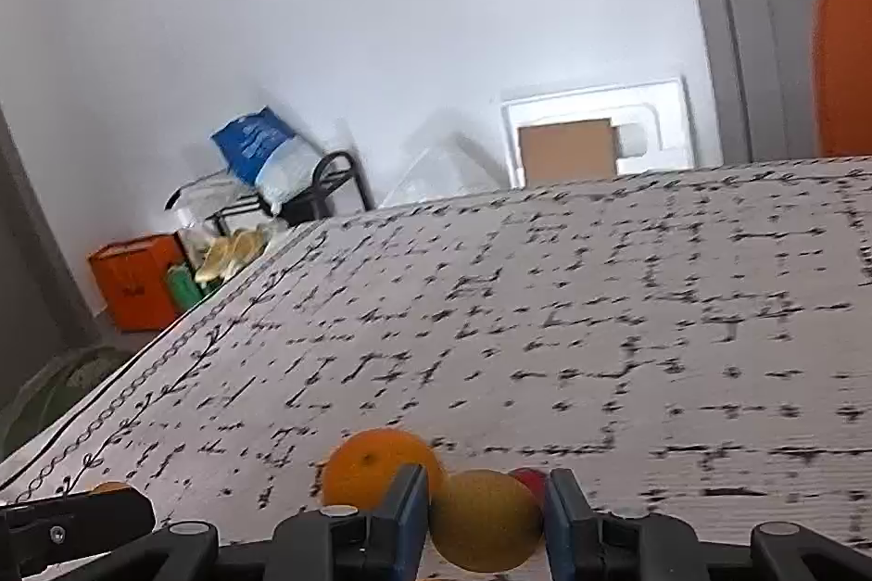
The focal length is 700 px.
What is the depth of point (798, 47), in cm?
140.9
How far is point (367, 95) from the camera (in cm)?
184.0
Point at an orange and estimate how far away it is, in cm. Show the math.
Location: (365, 463)
Endpoints: (322, 478), (436, 457)
Span in the image = √((436 - 322)² + (478 - 457)²) = 116 px
Actual span ≈ 4.0 cm
Distance = focal length · actual span / span in the image = 700 · 4.0 / 116 = 24.1 cm
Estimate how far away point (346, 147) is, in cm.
194.8
